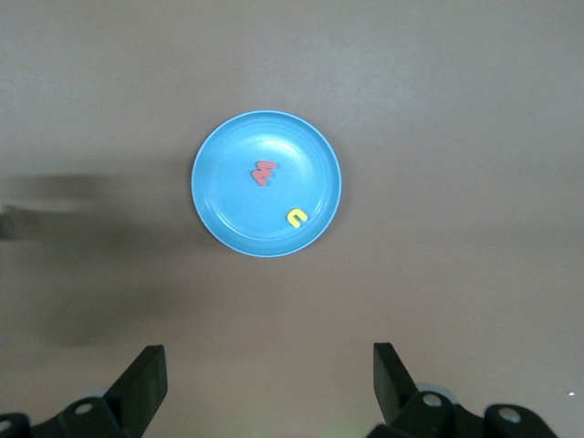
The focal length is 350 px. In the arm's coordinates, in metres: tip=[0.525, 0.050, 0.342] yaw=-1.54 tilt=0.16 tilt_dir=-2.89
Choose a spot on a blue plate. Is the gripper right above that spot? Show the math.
Blue plate: at (266, 180)
Spot straight below the gripper: (275, 198)
Gap right in the image ~ -0.011 m
Gap up in the image ~ 0.026 m
Image right, in the arm's axes = (cos(yaw), sin(yaw)) = (cos(-1.54), sin(-1.54)) = (0.031, -1.000)
Image up, in the arm's axes = (-sin(yaw), cos(yaw)) = (1.000, 0.031)
Move = gap right * image right + gap up * image up = -0.011 * (0.031, -1.000) + 0.026 * (1.000, 0.031) = (0.026, 0.012) m
Goal = tip + move = (0.525, 0.050) + (0.026, 0.012) = (0.551, 0.062) m
Length of the move = sqrt(0.026**2 + 0.012**2) = 0.029 m
Lined up (within 0.02 m)? 0.029 >= 0.02, so no
